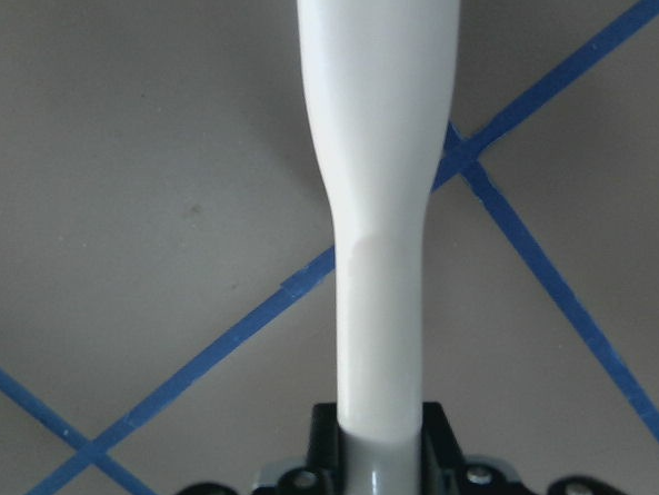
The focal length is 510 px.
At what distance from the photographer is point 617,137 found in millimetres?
227

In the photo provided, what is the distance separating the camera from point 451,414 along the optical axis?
272 mm

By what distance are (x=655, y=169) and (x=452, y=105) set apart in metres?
0.102

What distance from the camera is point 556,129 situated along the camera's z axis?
0.739ft

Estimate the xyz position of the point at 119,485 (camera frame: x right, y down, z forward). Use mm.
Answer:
(-113, 128, 280)

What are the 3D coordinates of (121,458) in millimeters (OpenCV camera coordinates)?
(-110, 112, 274)

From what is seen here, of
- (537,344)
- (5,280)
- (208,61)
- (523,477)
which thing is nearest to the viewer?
(208,61)

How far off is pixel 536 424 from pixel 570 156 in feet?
0.475

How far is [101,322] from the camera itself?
0.813 feet

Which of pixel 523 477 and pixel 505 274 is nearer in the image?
pixel 505 274

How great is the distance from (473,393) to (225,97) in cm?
19.1

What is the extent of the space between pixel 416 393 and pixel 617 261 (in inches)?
6.49

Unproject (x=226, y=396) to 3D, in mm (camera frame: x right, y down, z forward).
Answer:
(-52, 76, 263)

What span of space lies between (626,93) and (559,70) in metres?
0.033

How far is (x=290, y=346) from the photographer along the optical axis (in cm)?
25.5

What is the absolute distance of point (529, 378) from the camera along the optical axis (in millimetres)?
266

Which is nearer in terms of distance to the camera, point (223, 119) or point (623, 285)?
point (223, 119)

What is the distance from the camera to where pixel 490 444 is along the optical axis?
0.279m

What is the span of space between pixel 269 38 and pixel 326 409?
5.78 inches

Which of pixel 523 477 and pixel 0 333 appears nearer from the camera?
pixel 0 333

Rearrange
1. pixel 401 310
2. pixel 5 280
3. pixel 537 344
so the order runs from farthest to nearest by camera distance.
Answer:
pixel 537 344
pixel 5 280
pixel 401 310

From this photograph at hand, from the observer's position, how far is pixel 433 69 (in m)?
0.131

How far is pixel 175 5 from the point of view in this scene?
203 mm
